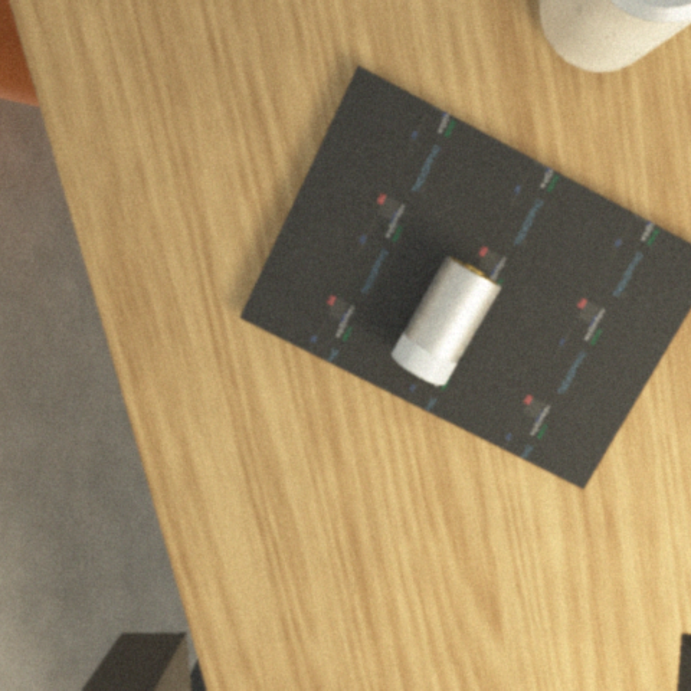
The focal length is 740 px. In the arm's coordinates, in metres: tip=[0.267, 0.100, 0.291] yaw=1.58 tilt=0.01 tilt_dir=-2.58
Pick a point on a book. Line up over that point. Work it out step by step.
Book: at (500, 220)
Where the gripper would land: (436, 332)
Gap right in the image ≈ 0.035 m
Gap up in the image ≈ 0.056 m
Image right, in the arm's axes = (cos(yaw), sin(yaw)) = (cos(1.58), sin(1.58)) = (-0.009, 1.000)
Image up, in the arm's axes = (-sin(yaw), cos(yaw)) = (-1.000, -0.009)
Move = gap right × image right + gap up × image up = 0.035 × (-0.009, 1.000) + 0.056 × (-1.000, -0.009) = (-0.056, 0.034) m
Goal = tip + move = (0.267, 0.100) + (-0.056, 0.034) = (0.211, 0.134) m
Length of the move = √((-0.056)² + 0.034²) = 0.066 m
Lined up before moving (within 0.02 m)? 0.066 ≥ 0.02, so no
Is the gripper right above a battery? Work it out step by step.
Battery: at (445, 321)
Where the gripper would land: (436, 332)
Gap right in the image ≈ 0.005 m
Gap up in the image ≈ 0.006 m
Image right, in the arm's axes = (cos(yaw), sin(yaw)) = (cos(1.58), sin(1.58)) = (-0.009, 1.000)
Image up, in the arm's axes = (-sin(yaw), cos(yaw)) = (-1.000, -0.009)
Move = gap right × image right + gap up × image up = 0.005 × (-0.009, 1.000) + 0.006 × (-1.000, -0.009) = (-0.006, 0.005) m
Goal = tip + move = (0.267, 0.100) + (-0.006, 0.005) = (0.261, 0.105) m
Length of the move = √((-0.006)² + 0.005²) = 0.008 m
Lined up (within 0.02 m)? 0.008 < 0.02, so yes
